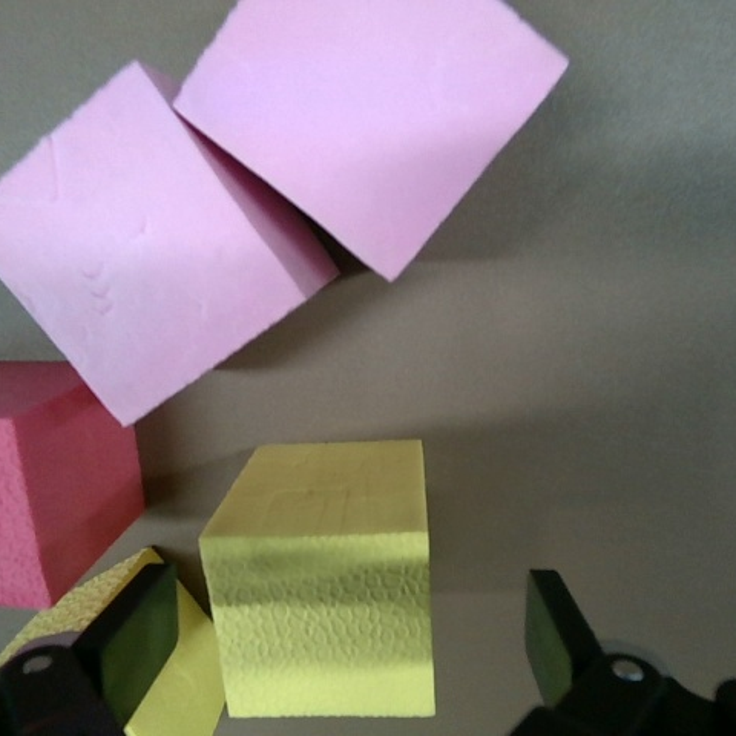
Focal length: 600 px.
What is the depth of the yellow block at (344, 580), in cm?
16.2
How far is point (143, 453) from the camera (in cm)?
22.1
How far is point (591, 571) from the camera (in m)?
0.224
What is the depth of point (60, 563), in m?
0.175
